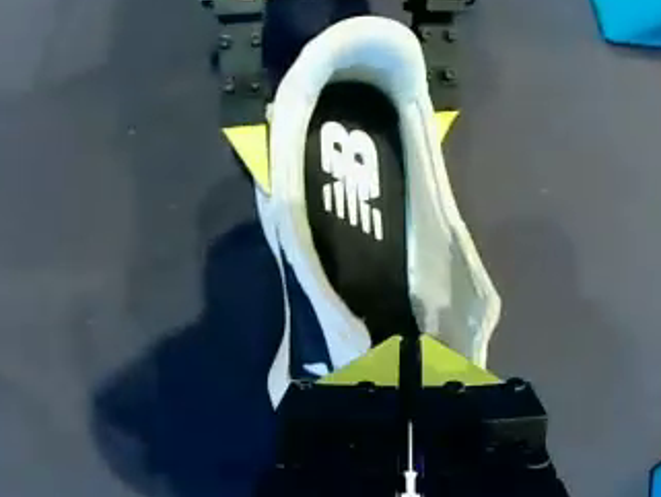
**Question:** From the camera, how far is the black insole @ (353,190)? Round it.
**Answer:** Depth: 22 centimetres.

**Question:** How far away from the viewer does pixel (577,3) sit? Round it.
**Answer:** 27 centimetres, roughly.

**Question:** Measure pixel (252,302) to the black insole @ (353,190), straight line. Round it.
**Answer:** About 9 centimetres.

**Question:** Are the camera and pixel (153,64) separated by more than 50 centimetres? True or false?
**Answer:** false

